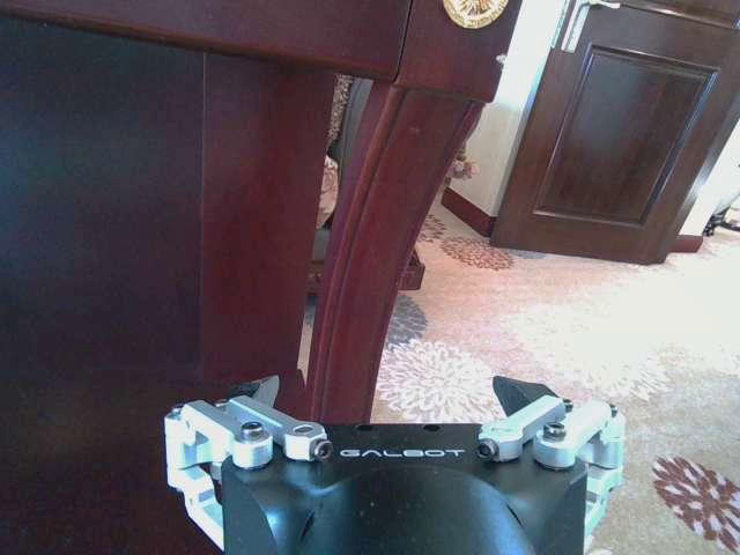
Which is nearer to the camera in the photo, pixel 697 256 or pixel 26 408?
pixel 26 408

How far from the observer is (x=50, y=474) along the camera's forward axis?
0.628m

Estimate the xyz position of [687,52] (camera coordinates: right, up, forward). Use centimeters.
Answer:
(116.6, 82.6, 162.6)

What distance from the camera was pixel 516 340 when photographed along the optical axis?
127.2 centimetres

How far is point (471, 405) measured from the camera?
1.002 meters

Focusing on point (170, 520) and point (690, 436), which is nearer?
point (170, 520)

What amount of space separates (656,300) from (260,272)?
5.232 feet

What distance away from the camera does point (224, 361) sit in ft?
2.731

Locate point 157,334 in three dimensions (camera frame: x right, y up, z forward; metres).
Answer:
(-0.358, -0.094, 0.778)

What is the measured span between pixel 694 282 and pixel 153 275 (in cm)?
216.3

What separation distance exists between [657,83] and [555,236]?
2.177 feet

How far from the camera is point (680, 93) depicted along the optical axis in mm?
1699

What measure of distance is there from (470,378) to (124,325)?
752mm

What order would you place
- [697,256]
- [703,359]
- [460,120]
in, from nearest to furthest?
[460,120]
[703,359]
[697,256]

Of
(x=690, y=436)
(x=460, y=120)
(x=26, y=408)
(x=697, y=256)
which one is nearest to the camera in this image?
(x=460, y=120)

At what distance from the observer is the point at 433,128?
322 mm

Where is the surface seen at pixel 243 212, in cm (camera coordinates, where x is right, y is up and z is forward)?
(-19.1, 10.7, 71.0)

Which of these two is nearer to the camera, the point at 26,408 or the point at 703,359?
the point at 26,408

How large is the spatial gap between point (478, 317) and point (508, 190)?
733 mm

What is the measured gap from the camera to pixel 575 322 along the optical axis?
1.435 m

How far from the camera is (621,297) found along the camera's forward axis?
1672 mm

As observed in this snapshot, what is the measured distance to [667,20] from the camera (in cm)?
156.2

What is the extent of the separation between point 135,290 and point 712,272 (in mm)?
2466
